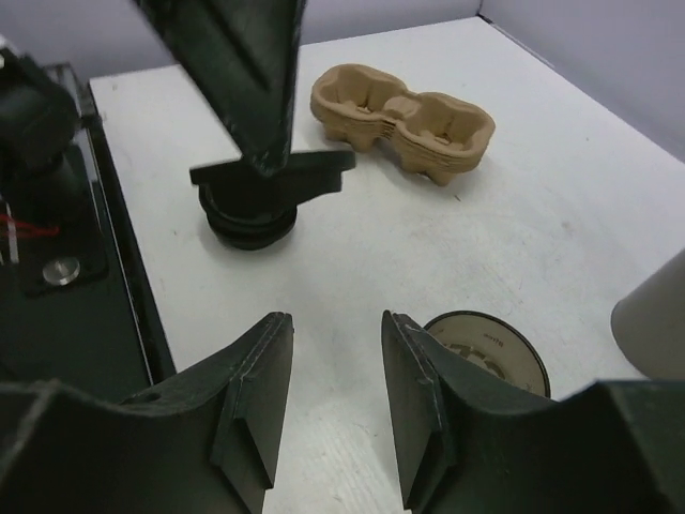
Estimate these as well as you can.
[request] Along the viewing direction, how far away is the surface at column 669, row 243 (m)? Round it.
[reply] 0.48 metres
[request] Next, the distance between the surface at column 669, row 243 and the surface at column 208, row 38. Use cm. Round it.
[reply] 54 centimetres
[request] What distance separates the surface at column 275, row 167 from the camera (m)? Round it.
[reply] 0.19 metres
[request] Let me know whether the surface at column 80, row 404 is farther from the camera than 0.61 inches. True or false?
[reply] True
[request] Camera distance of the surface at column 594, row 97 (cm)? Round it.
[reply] 70 centimetres
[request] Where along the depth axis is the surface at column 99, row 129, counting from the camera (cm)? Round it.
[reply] 52 centimetres
